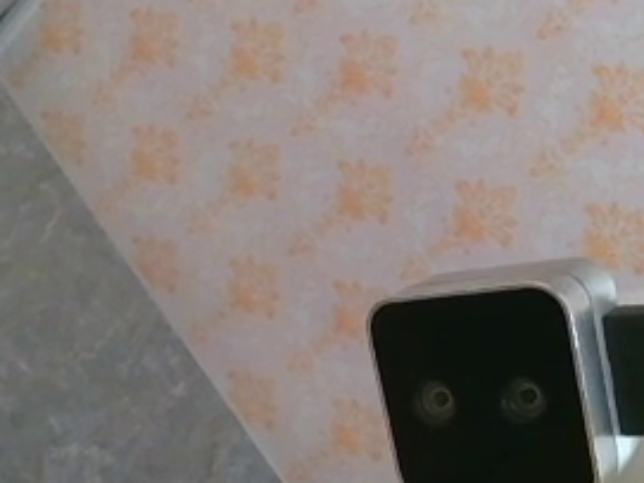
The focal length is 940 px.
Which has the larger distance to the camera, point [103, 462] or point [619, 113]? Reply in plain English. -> My answer is point [619, 113].
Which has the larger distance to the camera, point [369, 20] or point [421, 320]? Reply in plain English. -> My answer is point [369, 20].
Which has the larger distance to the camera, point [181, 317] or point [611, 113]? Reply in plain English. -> My answer is point [181, 317].
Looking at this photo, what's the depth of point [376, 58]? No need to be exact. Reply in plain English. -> 0.72 m or so.
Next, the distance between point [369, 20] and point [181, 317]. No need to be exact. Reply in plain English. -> About 0.29 m.
